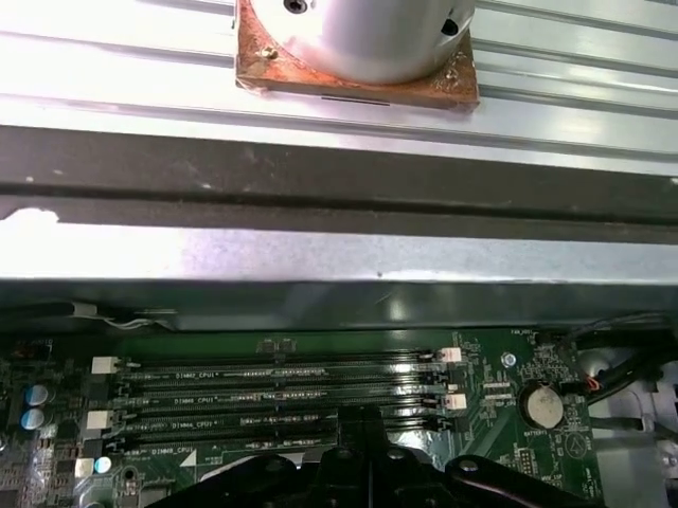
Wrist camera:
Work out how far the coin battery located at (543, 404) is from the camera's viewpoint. 20.8 cm.
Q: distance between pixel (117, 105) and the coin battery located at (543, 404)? 27.7 cm.
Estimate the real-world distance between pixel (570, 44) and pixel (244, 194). 35.9 cm.
